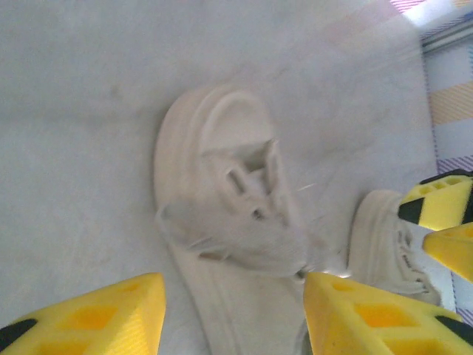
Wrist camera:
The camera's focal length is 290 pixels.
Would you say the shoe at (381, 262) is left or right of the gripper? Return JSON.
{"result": "right"}

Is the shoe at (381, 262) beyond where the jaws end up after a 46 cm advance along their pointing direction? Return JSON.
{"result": false}

